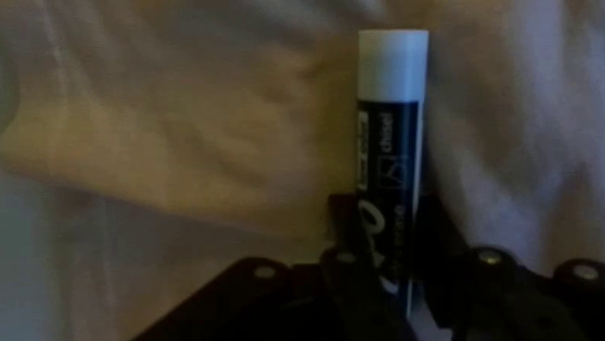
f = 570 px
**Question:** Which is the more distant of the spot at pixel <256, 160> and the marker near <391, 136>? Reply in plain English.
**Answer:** Comparing how far the spot at pixel <256, 160> and the marker near <391, 136> are from the camera, the farther is the spot at pixel <256, 160>.

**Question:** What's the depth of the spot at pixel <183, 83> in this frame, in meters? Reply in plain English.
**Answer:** In this image, the depth of the spot at pixel <183, 83> is roughly 0.183 meters.

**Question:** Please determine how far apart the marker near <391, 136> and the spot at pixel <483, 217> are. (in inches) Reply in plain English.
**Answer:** distance from the marker near <391, 136> to the spot at pixel <483, 217> is roughly 1.6 inches

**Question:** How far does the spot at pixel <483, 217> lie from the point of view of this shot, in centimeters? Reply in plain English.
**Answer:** The camera is separated from the spot at pixel <483, 217> by 16.6 centimeters.

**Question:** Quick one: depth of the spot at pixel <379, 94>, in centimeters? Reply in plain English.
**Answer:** Looking through the camera, the spot at pixel <379, 94> is about 14.9 centimeters away.

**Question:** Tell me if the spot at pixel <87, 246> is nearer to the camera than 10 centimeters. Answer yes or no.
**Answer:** no

